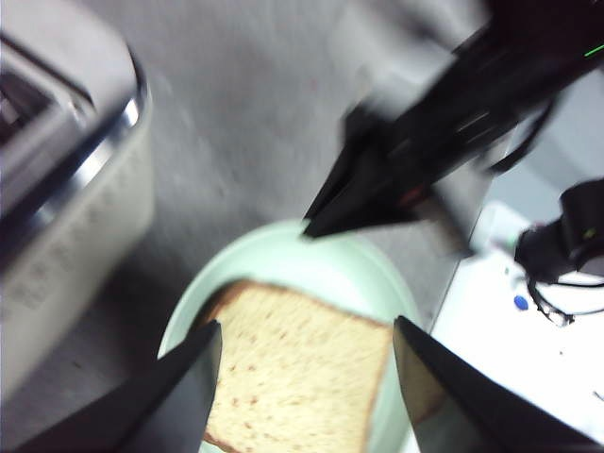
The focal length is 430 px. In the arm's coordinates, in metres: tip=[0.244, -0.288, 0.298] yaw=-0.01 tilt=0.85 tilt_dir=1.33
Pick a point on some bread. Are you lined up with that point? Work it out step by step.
Bread: pixel (303, 362)
Spot straight below the gripper: (244, 390)
Error right in the picture ~ 0.037 m
Error up in the picture ~ 0.017 m
Picture right, in the arm's axes = (cos(yaw), sin(yaw)) = (cos(-0.01), sin(-0.01)) = (1.000, -0.010)
Picture up, in the arm's axes = (-sin(yaw), cos(yaw)) = (0.010, 1.000)
Move = error right * picture right + error up * picture up = 0.037 * (1.000, -0.010) + 0.017 * (0.010, 1.000) = (0.037, 0.017) m
Goal = tip + move = (0.244, -0.288) + (0.037, 0.017) = (0.281, -0.271) m
Distance to move = sqrt(0.037**2 + 0.017**2) = 0.041 m
Lined up (within 0.02 m)? 0.041 >= 0.02, so no
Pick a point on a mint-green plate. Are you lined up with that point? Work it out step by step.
Mint-green plate: pixel (341, 269)
Spot straight below the gripper: (244, 390)
Error right in the picture ~ 0.064 m
Error up in the picture ~ 0.083 m
Picture right, in the arm's axes = (cos(yaw), sin(yaw)) = (cos(-0.01), sin(-0.01)) = (1.000, -0.010)
Picture up, in the arm's axes = (-sin(yaw), cos(yaw)) = (0.010, 1.000)
Move = error right * picture right + error up * picture up = 0.064 * (1.000, -0.010) + 0.083 * (0.010, 1.000) = (0.065, 0.082) m
Goal = tip + move = (0.244, -0.288) + (0.065, 0.082) = (0.309, -0.206) m
Distance to move = sqrt(0.065**2 + 0.082**2) = 0.105 m
Lined up (within 0.02 m)? 0.105 >= 0.02, so no
